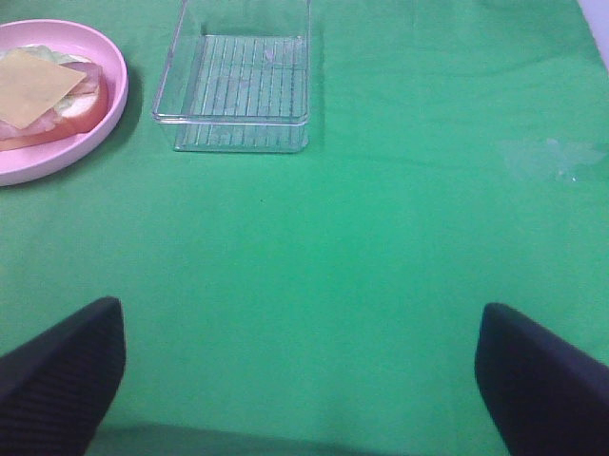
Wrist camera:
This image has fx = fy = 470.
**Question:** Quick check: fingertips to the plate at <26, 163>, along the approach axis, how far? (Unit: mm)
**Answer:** 306

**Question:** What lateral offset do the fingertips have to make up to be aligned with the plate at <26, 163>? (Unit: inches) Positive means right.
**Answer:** -9.2

